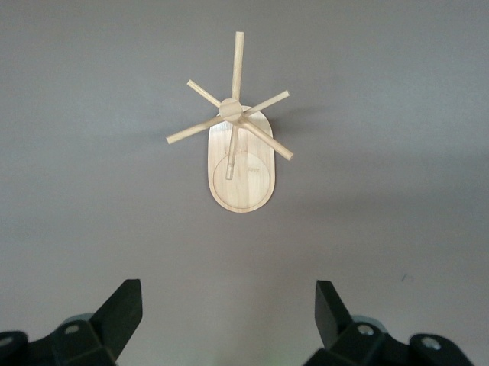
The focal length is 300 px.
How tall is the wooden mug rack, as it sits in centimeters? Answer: approx. 28.4 cm
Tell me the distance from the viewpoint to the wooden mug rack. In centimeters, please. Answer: approx. 59.8 cm
